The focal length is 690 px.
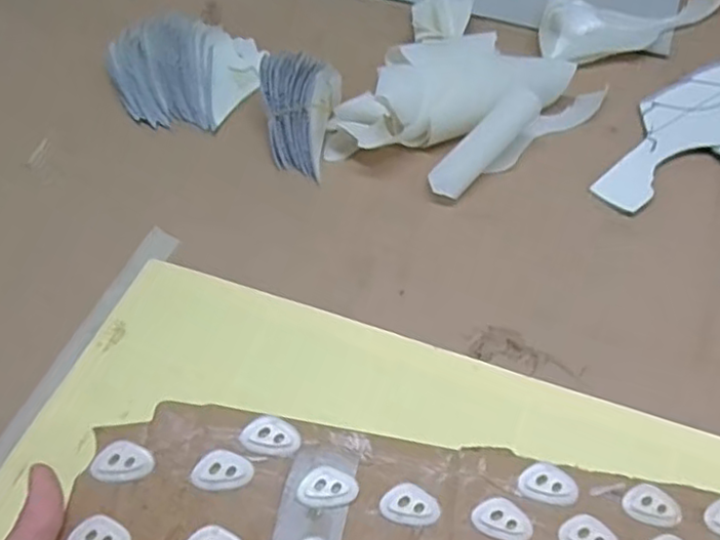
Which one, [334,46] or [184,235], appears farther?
[334,46]

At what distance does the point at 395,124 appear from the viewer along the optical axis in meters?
0.488

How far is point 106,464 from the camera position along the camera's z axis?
29.9cm

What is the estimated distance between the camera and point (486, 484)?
30.9 centimetres

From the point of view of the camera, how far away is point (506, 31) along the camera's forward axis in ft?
1.928

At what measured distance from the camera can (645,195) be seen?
479 mm

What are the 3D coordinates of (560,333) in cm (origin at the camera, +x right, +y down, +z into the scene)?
(12.3, 3.9, 42.5)

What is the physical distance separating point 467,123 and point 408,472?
0.277 m

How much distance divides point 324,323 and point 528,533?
0.550 ft

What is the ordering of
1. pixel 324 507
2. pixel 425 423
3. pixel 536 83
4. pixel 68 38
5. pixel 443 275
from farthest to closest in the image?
pixel 68 38
pixel 536 83
pixel 443 275
pixel 425 423
pixel 324 507

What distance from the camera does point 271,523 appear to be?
294 mm

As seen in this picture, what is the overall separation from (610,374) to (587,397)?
0.022 m

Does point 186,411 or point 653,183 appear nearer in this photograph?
point 186,411

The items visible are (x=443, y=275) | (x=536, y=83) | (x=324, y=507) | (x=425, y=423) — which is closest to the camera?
(x=324, y=507)

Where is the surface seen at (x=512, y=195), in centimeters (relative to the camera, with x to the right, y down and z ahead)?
(10.6, -5.2, 48.4)

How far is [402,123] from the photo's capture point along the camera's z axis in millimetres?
488

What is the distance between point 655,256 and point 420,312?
0.530 ft

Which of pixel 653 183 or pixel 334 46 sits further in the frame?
pixel 334 46

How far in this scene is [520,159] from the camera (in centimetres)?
50.1

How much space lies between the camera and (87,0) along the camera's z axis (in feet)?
1.972

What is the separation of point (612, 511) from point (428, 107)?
0.297 meters

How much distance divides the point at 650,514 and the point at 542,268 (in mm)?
184

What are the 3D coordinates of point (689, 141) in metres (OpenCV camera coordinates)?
(0.242, -0.094, 0.509)
